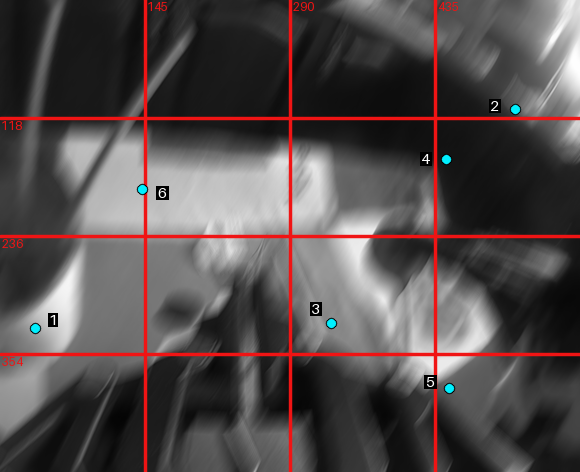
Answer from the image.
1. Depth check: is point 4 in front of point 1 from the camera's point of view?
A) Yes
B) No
B
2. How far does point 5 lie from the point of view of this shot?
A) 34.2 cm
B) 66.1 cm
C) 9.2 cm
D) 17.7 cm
A
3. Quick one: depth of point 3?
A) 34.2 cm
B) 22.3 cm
A
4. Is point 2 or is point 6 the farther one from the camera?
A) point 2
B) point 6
A
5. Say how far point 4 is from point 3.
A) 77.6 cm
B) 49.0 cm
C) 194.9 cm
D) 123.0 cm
A
